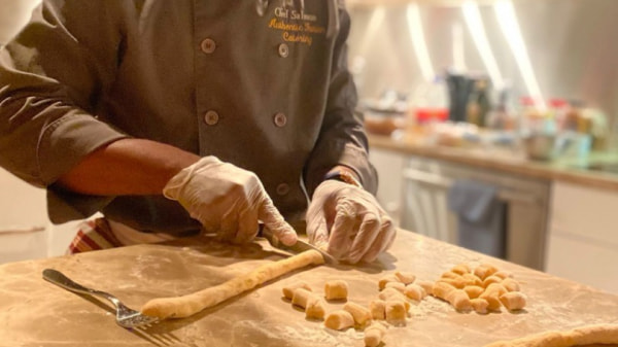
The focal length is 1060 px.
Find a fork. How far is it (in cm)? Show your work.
Pixel: (121, 308)
Edge pixels: (43, 270), (151, 323)
Apparent size = sqrt((151 - 43)**2 + (323 - 270)**2) = 120 px
True size ~ 16.4 cm
Depth = focal length * true size / apparent size = 1060 * 16.4 / 120 = 144.9 cm
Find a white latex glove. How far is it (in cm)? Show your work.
Pixel: (227, 201)
Edge pixels: (175, 175), (296, 236)
Apparent size = sqrt((296 - 175)**2 + (236 - 175)**2) = 136 px
True size ~ 21.3 cm
Depth = focal length * true size / apparent size = 1060 * 21.3 / 136 = 166.0 cm
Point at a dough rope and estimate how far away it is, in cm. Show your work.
Pixel: (228, 287)
Edge pixels: (145, 314), (320, 254)
Apparent size = sqrt((320 - 145)**2 + (314 - 254)**2) = 185 px
True size ~ 26.4 cm
Depth = focal length * true size / apparent size = 1060 * 26.4 / 185 = 151.3 cm
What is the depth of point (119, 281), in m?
1.56
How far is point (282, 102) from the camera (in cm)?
187.4
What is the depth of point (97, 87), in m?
1.76
